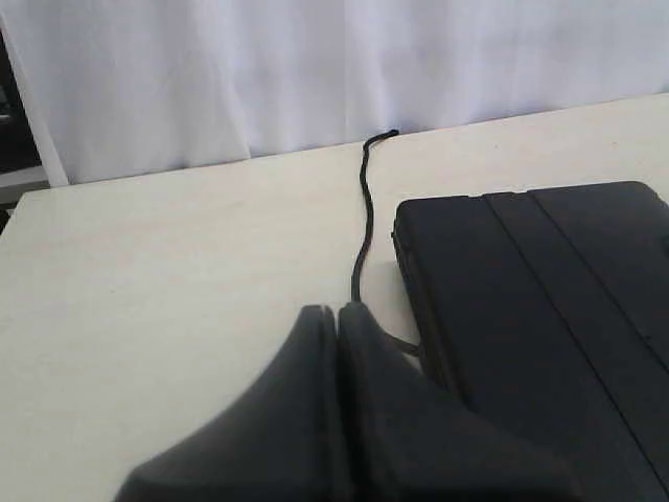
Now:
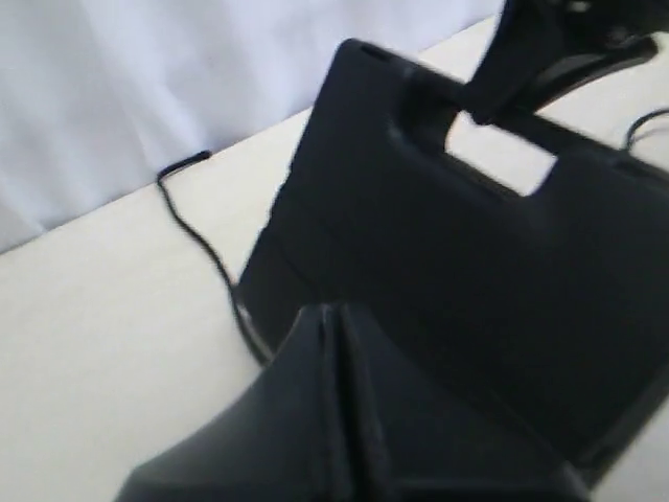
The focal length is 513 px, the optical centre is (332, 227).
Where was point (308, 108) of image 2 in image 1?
[495, 120]
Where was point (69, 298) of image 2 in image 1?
[262, 205]
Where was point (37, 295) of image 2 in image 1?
[236, 198]
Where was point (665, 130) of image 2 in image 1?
out of view
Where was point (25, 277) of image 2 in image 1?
[228, 184]
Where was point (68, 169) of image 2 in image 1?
[284, 112]
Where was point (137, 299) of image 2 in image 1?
[317, 219]
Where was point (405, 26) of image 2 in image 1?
[608, 69]
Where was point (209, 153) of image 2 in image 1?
[395, 134]
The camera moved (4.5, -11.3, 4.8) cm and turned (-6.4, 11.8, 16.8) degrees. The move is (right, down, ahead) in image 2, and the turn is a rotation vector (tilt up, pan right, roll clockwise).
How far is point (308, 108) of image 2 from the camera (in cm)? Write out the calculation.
Match in image 1: (495, 120)
Lens distortion: small
Corrected for the turn = (495, 120) rotated by (6.4, -11.8, -16.8) degrees = (344, 37)
Shift in y = 37 - 108 = -71 px
Pixels from centre = 37 - 227 = -190 px
Depth = (focal length × move down - pixels from centre × move ahead) / shift = (513 × (-11.3) - (-190) × 4.8) / (-71) = (-5796.9 - (-912)) / (-71) = -4884.9 / (-71) = 68.8 cm
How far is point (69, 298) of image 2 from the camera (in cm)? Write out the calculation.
Match in image 1: (262, 205)
Lens distortion: small
Corrected for the turn = (262, 205) rotated by (6.4, -11.8, -16.8) degrees = (138, 184)
Shift in y = 184 - 298 = -114 px
Pixels from centre = 184 - 227 = -43 px
Depth = (focal length × move down - pixels from centre × move ahead) / shift = (513 × (-11.3) - (-43) × 4.8) / (-114) = (-5796.9 - (-206.4)) / (-114) = -5590.5 / (-114) = 49.0 cm
